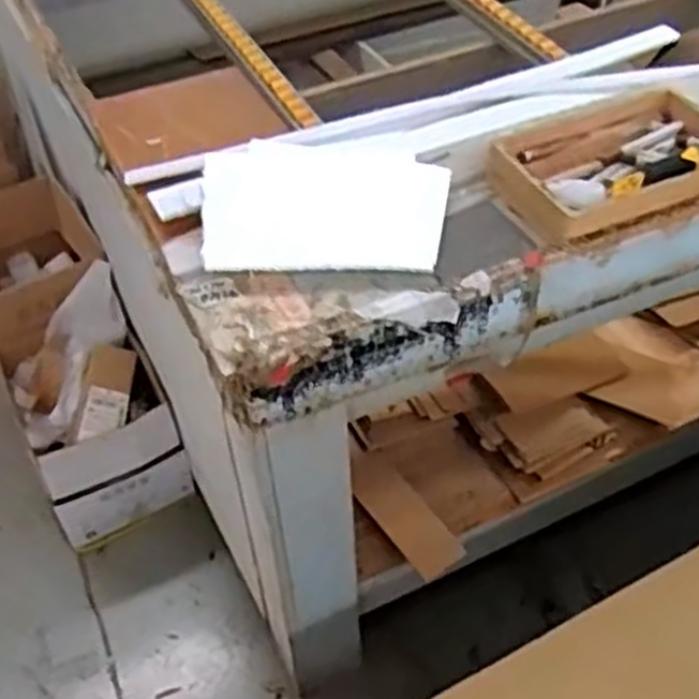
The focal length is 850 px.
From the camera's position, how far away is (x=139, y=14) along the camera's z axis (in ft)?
6.338

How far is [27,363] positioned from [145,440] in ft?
1.022

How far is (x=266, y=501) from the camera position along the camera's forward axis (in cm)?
109.0

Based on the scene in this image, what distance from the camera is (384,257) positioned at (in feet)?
3.164

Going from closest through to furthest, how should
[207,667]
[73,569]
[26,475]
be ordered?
1. [207,667]
2. [73,569]
3. [26,475]

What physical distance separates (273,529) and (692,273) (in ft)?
2.110

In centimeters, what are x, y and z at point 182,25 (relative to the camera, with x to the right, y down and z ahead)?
(-40.9, -79.6, 208.4)

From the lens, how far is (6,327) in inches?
65.33

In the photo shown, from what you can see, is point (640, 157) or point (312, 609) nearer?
point (640, 157)

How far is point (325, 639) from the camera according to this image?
132.9 cm

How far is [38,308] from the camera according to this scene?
167.4 cm

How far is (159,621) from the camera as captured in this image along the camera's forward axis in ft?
5.116

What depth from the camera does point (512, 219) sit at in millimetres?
1044

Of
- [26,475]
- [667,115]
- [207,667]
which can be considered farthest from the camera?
[26,475]

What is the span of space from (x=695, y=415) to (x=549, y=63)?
66.8 cm

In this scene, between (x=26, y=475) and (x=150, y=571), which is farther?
(x=26, y=475)

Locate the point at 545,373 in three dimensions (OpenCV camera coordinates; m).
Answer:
(0.334, 0.041, 1.452)

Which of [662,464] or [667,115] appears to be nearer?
[667,115]

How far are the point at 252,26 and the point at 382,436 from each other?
1.342 meters

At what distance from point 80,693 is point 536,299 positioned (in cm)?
105.7

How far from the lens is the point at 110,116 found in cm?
130.3

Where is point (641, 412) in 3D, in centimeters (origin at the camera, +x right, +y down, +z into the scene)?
(50.1, 10.8, 146.1)

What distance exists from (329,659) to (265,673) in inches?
5.51
